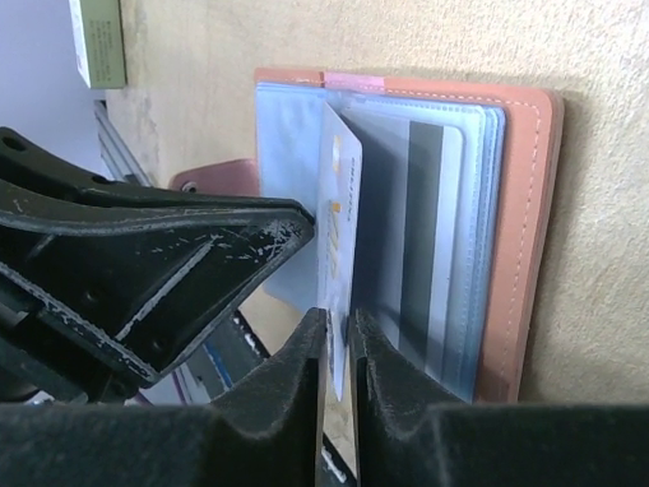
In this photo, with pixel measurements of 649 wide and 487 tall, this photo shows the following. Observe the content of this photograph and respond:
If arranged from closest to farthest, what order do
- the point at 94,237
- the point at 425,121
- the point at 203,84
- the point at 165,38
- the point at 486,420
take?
the point at 486,420 < the point at 425,121 < the point at 94,237 < the point at 203,84 < the point at 165,38

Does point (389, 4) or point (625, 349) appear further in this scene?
point (389, 4)

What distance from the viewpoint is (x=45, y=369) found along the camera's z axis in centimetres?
16.5

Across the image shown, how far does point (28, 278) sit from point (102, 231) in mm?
27

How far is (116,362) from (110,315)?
0.057ft

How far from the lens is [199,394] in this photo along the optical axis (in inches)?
17.27

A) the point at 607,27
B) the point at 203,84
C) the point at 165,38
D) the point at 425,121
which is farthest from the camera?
the point at 165,38

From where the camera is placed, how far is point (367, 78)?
156 mm

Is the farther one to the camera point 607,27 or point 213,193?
point 213,193

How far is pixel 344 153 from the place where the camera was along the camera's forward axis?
146 mm

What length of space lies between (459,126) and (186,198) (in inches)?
4.12

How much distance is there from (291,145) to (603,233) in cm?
12.4

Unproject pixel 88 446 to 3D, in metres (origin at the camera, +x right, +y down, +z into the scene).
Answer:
(-0.016, 0.013, 0.033)

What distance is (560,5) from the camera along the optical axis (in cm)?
10.2

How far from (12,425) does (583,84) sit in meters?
0.11

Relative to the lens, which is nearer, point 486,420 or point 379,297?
point 486,420

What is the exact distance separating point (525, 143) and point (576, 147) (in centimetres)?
1.1

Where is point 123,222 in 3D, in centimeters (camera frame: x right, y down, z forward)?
(-6.6, -0.7, 16.6)

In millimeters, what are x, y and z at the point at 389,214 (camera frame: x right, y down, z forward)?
(19, -8, 147)

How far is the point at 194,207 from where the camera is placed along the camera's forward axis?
0.18m

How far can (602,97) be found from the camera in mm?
97

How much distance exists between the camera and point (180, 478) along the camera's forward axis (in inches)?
1.27

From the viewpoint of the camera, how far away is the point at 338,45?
6.82 inches
